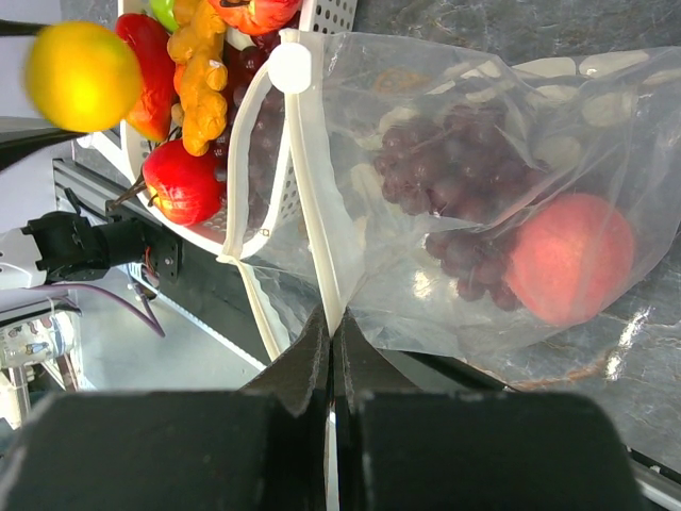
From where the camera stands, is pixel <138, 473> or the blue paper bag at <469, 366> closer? not in frame
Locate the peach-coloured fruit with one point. <569, 261>
